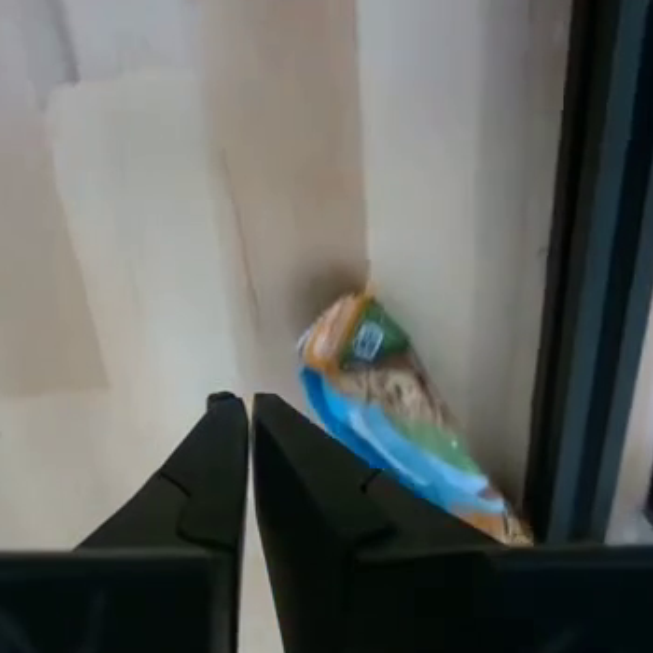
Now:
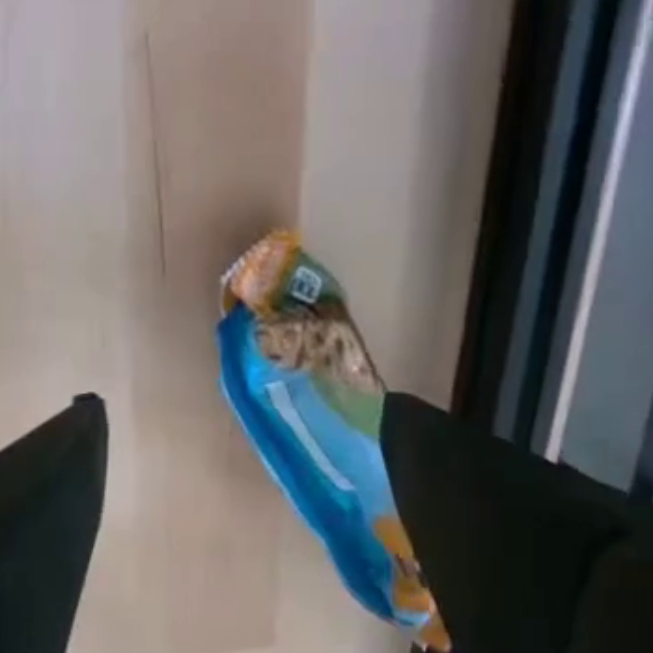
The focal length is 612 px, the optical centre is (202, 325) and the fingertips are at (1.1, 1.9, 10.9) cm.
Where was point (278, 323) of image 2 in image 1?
[346, 374]
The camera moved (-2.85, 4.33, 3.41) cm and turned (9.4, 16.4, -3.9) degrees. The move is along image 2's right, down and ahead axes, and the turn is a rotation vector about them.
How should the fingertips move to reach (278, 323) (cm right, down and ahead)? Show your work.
In image 1: (346, 374)
Lens distortion: small
With the camera's turn undone = (346, 374) rotated by (-9.4, -16.4, 3.9) degrees = (162, 479)
Shift in y = 479 - 323 = 156 px
Pixels from centre = 479 - 325 = 154 px
Depth = (focal length * move down - pixels from centre * move ahead) / shift = (612 * 4.33 - 154 * 3.41) / 156 = (2649.96 - 525.14) / 156 = 2124.82 / 156 = 13.6 cm
Right of the camera = (x - centre x) * depth / focal length = (278 - 202) * 13.6 / 612 = 1.7 cm
Down from the camera = (y - centre y) * depth / focal length = (323 - 325) * 13.6 / 612 = 0.0 cm
From the fingertips = (right, down, depth) - fingertips = (1.7, 0.0, 13.6) - (1.1, 1.9, 10.9) = (0.6, -1.9, 2.7) cm
Between the fingers? no
